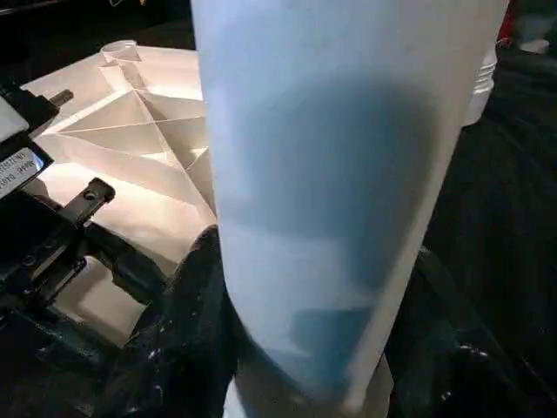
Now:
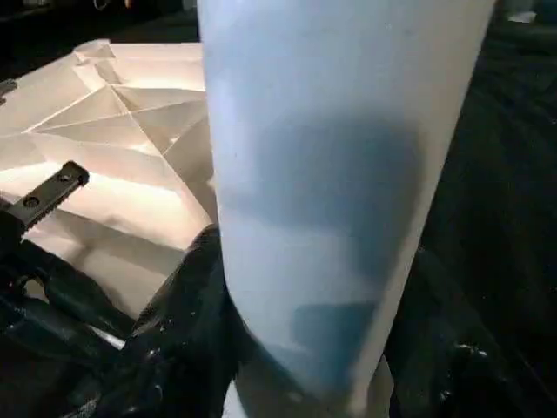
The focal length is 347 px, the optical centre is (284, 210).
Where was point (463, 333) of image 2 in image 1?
on the gripper
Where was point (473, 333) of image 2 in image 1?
on the gripper
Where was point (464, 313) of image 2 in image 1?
on the gripper
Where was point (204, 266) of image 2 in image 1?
on the gripper
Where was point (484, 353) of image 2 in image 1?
on the gripper
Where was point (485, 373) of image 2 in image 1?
on the gripper
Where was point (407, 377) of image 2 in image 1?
on the gripper
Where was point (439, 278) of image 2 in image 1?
on the gripper
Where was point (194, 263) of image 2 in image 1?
on the gripper
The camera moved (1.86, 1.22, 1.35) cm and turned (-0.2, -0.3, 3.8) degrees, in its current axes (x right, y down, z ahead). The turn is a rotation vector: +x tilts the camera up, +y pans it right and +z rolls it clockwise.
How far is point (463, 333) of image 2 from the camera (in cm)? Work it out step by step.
Same point in image 1: it moves with the camera, so can't triangulate
Estimated depth ≈ 6.1 cm
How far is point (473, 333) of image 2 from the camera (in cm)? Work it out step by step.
Same point in image 1: it moves with the camera, so can't triangulate
Estimated depth ≈ 6.1 cm
